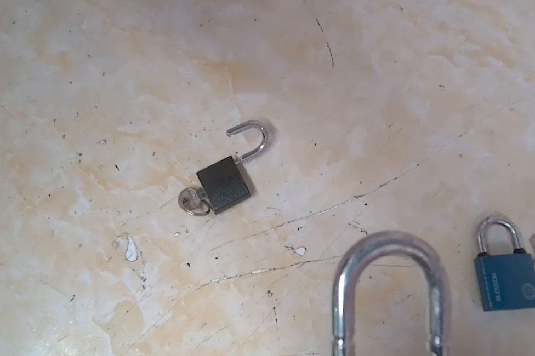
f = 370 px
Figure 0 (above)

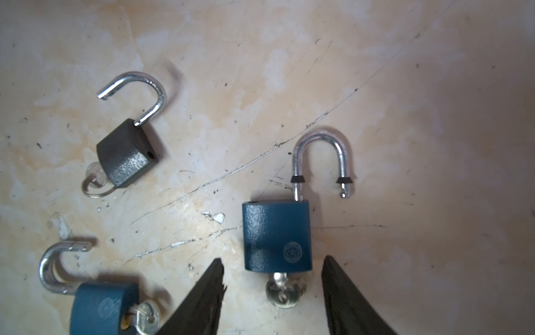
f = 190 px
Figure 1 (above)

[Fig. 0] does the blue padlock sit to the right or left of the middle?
Right

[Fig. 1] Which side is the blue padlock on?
Left

